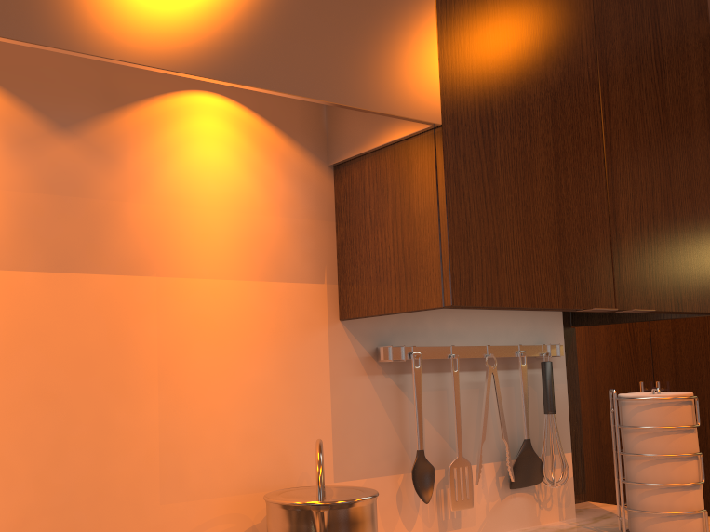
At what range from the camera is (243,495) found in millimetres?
1419

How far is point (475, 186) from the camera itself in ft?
4.70

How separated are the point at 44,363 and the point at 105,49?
0.50m

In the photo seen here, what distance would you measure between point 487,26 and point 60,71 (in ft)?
2.43

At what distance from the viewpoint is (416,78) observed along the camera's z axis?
1.37m

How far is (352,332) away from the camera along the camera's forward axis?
1613 mm

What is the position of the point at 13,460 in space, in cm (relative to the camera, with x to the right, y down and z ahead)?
(-51, 29, 119)

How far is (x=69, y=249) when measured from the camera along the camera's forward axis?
4.22ft

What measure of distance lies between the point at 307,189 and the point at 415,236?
267 millimetres

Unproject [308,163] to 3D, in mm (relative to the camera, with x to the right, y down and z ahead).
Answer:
(-90, -199, 1600)

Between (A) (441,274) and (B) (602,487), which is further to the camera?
(B) (602,487)

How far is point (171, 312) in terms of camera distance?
4.53 ft

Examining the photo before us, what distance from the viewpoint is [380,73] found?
132 centimetres

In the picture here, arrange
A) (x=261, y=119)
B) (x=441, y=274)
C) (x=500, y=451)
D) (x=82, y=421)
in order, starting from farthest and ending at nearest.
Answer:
(x=500, y=451) > (x=261, y=119) > (x=441, y=274) > (x=82, y=421)

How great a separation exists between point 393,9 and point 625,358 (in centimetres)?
259

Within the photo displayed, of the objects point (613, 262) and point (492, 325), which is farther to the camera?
point (492, 325)

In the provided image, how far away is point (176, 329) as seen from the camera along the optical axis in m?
1.38

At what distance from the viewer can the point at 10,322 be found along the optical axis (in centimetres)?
122

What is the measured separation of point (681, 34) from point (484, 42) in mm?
661

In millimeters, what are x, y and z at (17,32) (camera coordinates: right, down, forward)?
(-402, -279, 970)

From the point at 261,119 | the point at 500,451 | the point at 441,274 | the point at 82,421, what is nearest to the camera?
the point at 82,421

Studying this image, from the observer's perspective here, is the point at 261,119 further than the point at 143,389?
Yes

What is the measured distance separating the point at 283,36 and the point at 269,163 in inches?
14.3
